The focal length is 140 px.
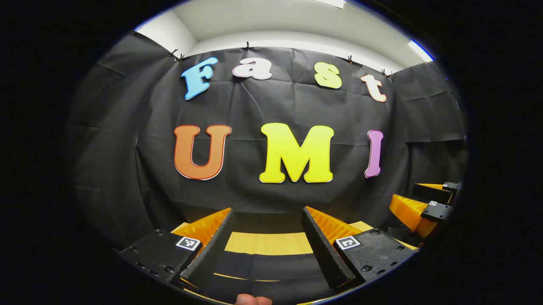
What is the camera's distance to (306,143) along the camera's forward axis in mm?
607

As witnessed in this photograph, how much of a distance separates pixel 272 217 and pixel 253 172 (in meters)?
0.27

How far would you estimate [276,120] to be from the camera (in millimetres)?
605

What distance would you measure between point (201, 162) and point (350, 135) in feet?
2.50

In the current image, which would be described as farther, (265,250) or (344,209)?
(344,209)

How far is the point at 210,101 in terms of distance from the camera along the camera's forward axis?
584 mm

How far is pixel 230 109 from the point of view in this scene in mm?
592

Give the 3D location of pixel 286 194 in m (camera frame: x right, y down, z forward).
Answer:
(0.075, 0.207, 0.594)

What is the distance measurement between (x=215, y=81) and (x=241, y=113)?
10.62 inches

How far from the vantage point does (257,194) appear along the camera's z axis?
58.4 centimetres

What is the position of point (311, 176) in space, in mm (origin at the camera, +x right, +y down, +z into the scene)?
(190, 111, 604)

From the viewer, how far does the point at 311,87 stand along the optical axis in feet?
1.98

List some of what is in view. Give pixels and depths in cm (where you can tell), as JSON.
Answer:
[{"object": "jeans", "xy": [263, 265]}, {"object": "wooden tabletop", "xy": [267, 243], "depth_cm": 49.8}]

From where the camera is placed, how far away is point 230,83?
1.903 feet

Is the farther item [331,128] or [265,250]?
[331,128]

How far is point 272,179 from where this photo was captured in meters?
0.59

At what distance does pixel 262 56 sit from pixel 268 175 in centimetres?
74.5
